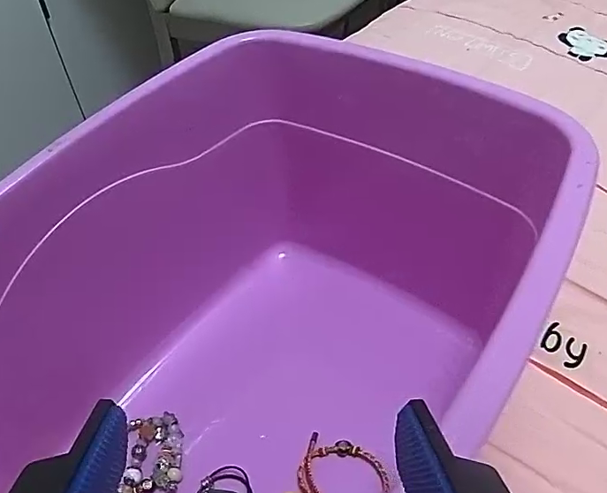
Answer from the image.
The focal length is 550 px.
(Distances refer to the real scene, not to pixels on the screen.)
Euclidean distance the point at 549,91 to the point at 605,152 - 123 mm
distance the point at 98,86 to the point at 572,17 - 1053 mm
the point at 98,86 or the point at 537,72 in front - the point at 537,72
